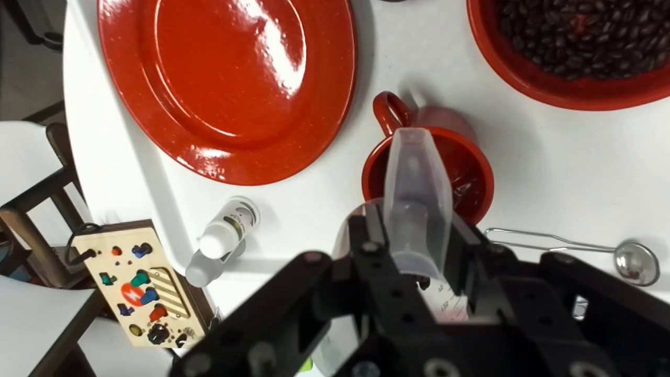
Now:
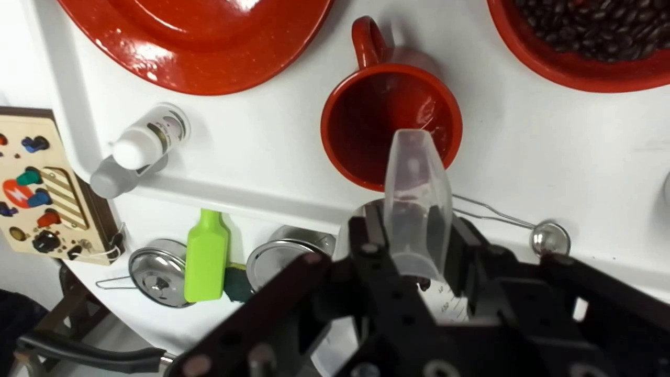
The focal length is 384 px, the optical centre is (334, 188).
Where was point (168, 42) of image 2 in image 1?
[230, 146]
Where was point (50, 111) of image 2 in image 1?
[150, 220]
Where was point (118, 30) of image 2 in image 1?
[192, 146]
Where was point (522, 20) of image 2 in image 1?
[526, 61]
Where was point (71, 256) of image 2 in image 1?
[179, 344]
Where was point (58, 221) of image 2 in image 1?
[166, 313]
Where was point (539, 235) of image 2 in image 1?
[621, 258]
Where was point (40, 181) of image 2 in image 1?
[148, 281]
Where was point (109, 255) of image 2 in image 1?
hidden
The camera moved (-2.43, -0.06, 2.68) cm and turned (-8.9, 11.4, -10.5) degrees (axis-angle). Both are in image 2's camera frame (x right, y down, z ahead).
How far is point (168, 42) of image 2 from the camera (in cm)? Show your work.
In image 1: (230, 146)
Lens distortion: small
Without the rotation = (230, 146) rotated by (8.9, -11.4, 10.5) degrees = (154, 50)
Disparity in x = 154 - 168 = -14 px
Pixels from centre = 154 - 334 = -180 px
Depth = (focal length · move right - pixels from centre · move ahead) / disparity = (384 · (-2.43) - (-180) · 2.68) / (-14) = (-933.12 - (-482.4)) / (-14) = -450.72 / (-14) = 32.2 cm
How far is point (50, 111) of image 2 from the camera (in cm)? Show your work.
In image 1: (150, 220)
Lens distortion: small
Without the rotation = (150, 220) rotated by (8.9, -11.4, 10.5) degrees = (46, 114)
Disparity in x = 46 - 50 = -4 px, too small to triangulate
Depth ≈ 39.3 cm
